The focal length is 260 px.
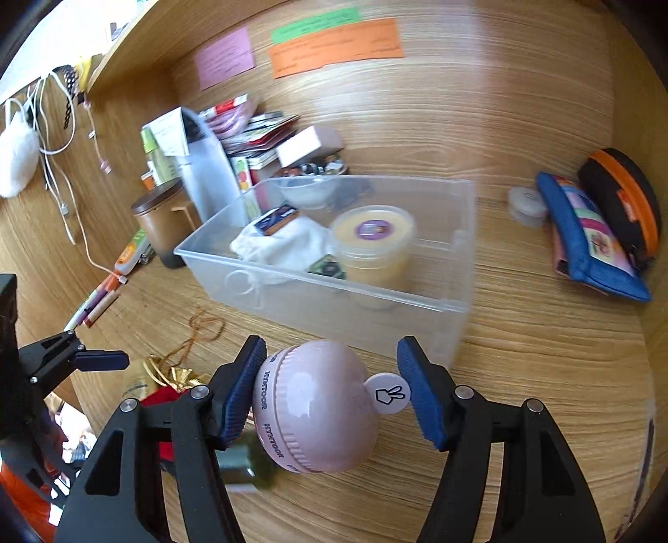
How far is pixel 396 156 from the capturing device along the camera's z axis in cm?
34.7

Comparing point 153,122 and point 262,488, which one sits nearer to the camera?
point 262,488

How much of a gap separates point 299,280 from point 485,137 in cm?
32.0

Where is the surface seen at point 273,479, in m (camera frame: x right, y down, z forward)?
(-0.036, 0.130, 0.127)

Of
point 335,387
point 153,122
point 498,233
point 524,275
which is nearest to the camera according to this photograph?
point 335,387

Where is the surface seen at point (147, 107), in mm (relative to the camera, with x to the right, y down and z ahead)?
(-372, -349, 339)

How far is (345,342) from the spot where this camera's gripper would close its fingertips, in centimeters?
7.2

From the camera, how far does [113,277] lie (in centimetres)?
33.9

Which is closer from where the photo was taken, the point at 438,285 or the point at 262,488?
the point at 262,488

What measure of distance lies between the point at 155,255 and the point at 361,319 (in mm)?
419

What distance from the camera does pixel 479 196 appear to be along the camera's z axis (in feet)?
1.07

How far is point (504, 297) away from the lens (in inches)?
7.79

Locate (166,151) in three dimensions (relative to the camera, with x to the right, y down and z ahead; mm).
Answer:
(-269, -209, 324)

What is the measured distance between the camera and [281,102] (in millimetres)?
353

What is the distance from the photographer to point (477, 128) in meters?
0.26

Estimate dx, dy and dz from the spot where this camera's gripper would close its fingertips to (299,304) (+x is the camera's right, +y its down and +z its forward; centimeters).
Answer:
(-2.2, -1.8, 5.4)

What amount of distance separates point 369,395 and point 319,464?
0.03 meters

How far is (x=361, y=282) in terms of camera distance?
0.626 feet

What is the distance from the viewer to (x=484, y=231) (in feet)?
0.89

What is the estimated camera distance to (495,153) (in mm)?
273

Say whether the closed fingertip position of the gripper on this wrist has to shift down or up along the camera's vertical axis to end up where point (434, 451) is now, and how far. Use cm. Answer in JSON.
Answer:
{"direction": "down", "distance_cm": 7.1}

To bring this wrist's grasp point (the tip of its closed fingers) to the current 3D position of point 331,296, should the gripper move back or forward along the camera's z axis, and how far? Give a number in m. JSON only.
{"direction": "forward", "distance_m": 0.026}

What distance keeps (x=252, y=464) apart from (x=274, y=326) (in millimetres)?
130

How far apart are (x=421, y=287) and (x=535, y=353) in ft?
0.40

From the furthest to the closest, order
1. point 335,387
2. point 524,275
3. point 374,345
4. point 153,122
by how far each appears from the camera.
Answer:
1. point 153,122
2. point 524,275
3. point 374,345
4. point 335,387

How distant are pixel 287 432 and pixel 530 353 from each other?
0.19m

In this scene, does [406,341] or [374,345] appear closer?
[406,341]
